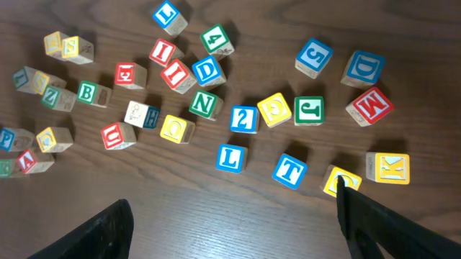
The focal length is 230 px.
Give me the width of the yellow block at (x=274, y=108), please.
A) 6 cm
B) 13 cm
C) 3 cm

C)

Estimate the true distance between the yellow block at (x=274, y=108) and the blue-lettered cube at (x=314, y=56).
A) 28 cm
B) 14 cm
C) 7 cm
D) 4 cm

C)

